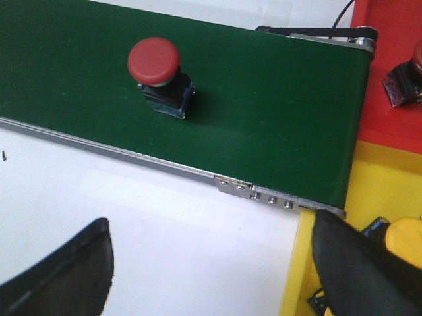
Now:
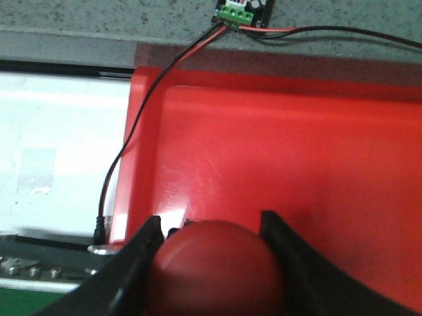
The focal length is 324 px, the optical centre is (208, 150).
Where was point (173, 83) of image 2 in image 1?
out of view
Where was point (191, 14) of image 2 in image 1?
out of view
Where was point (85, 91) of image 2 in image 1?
out of view
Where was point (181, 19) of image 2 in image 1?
out of view
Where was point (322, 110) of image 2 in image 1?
out of view
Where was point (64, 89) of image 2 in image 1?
out of view
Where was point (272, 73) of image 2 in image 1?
out of view
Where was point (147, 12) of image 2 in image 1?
out of view
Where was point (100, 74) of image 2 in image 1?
out of view
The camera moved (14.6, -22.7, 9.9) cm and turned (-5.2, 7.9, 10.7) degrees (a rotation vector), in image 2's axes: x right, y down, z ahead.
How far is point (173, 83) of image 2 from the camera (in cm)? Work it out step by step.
Same point in image 1: out of view, so can't triangulate
Depth by eye ~ 29.8 cm
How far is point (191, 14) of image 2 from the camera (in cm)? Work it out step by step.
Same point in image 1: out of view, so can't triangulate
Depth by eye ~ 21.7 cm
